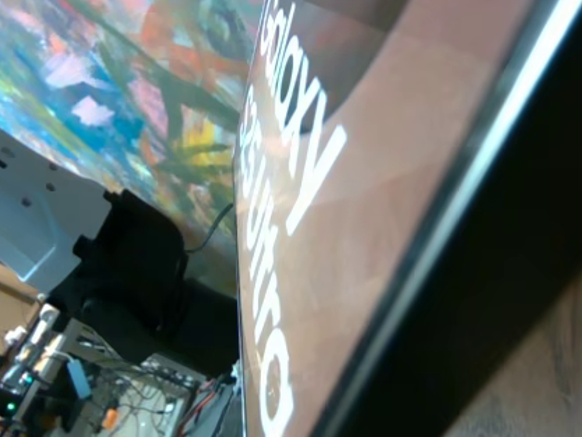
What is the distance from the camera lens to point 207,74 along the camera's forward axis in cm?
94.0

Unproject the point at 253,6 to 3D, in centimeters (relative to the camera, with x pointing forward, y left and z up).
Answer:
(77.1, 6.5, 36.4)

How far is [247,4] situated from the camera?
0.772m

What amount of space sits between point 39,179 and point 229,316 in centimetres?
15.6

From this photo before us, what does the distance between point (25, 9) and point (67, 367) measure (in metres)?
0.917

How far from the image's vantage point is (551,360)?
185 millimetres

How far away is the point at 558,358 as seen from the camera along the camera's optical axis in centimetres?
18.4

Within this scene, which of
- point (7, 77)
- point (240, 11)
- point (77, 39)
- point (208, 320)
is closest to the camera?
point (208, 320)

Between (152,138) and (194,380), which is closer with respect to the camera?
(194,380)

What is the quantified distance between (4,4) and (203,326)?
0.996 meters

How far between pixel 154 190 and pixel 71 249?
48.22 inches

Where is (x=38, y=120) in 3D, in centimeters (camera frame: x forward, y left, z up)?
(129.4, 73.9, 28.6)

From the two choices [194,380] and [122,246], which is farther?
[194,380]

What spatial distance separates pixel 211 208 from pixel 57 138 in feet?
1.677

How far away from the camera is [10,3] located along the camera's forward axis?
0.939 m

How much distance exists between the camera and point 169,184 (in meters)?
1.384

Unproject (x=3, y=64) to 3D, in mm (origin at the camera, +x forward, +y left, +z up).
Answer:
(1129, 737, 394)

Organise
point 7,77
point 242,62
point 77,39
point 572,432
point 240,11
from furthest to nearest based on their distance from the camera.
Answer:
point 7,77 > point 77,39 > point 242,62 > point 240,11 > point 572,432

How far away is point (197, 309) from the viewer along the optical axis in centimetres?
32.1

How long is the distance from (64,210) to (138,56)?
794 millimetres

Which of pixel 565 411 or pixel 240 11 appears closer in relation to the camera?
pixel 565 411

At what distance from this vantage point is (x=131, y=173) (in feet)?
4.599

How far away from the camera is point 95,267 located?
10.83 inches
